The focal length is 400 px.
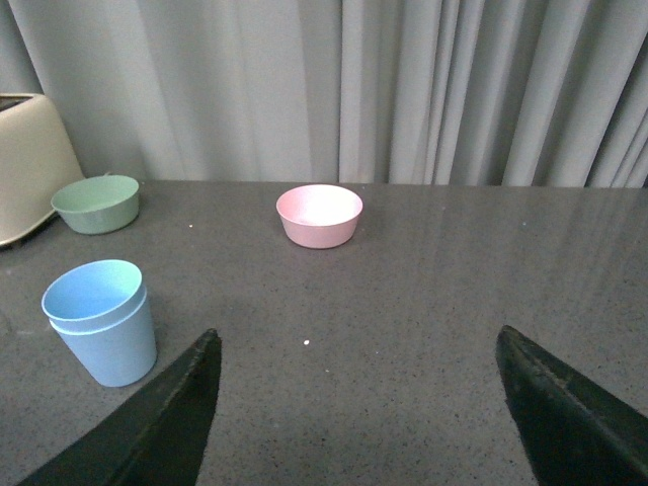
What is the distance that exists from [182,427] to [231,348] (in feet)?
1.10

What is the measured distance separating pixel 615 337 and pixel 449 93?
1.349ft

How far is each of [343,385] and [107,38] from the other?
62.3 cm

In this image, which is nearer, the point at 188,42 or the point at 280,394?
the point at 280,394

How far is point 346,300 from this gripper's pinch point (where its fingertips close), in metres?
0.36

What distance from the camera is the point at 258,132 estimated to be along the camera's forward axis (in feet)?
2.26

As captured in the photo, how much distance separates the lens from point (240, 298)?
462mm

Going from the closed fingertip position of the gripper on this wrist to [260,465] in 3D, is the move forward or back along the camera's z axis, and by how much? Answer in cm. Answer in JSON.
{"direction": "forward", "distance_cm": 20.1}

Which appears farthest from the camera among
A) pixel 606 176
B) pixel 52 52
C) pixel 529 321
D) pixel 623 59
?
pixel 606 176

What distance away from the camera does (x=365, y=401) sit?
0.35 metres

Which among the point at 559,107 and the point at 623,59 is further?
the point at 559,107

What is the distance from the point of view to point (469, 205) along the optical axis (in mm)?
661

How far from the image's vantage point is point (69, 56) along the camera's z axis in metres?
0.63

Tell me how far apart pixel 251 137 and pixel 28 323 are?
1.413ft

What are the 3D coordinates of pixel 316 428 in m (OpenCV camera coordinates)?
(-0.006, 0.147, 0.327)

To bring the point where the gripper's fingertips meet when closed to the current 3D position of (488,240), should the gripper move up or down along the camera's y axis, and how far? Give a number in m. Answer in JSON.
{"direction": "up", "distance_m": 0.033}

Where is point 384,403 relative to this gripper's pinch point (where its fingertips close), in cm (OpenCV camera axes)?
(4.4, 11.2, 24.7)

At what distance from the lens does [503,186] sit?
72.1 centimetres

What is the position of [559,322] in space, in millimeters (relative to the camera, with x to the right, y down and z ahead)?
(253, 80, 431)

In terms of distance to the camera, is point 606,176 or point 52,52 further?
point 606,176

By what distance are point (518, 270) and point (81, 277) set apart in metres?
0.49

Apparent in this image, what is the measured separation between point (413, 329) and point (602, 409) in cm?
35.9

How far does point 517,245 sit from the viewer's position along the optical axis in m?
0.56

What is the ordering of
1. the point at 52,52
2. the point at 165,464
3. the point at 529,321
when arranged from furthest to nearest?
the point at 52,52 > the point at 529,321 > the point at 165,464

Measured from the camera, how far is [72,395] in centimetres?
35.4

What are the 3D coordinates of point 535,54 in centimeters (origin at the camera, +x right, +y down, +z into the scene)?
(32.6, -30.0, 61.8)

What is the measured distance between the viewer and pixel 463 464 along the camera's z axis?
30.4cm
